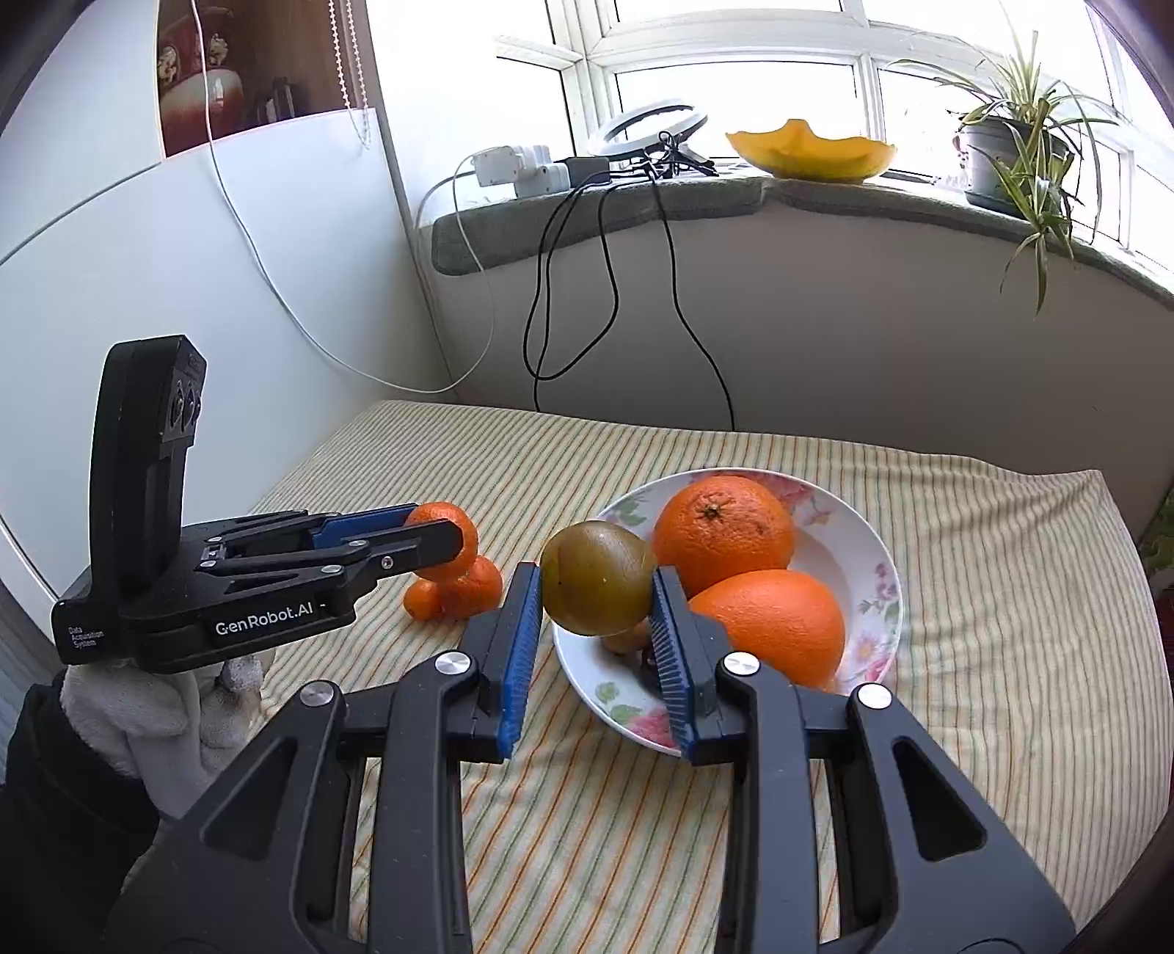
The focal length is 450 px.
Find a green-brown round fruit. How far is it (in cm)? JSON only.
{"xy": [596, 577], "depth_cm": 10.7}
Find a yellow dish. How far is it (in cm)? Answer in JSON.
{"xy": [811, 155], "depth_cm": 31.0}
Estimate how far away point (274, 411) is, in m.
0.416
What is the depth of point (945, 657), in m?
0.170
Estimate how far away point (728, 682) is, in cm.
7.3
